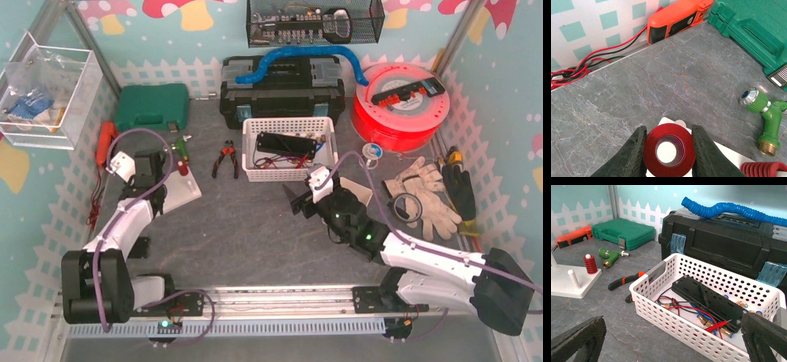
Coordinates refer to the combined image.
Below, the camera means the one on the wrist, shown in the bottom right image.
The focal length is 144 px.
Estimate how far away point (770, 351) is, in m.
0.078
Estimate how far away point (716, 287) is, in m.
0.415
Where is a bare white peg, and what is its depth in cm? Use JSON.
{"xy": [573, 278], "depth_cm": 35.4}
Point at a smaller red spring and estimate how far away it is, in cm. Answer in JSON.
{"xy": [590, 263], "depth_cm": 41.4}
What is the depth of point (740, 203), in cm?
48.4
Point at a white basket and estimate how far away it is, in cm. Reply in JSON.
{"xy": [672, 318], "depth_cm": 26.2}
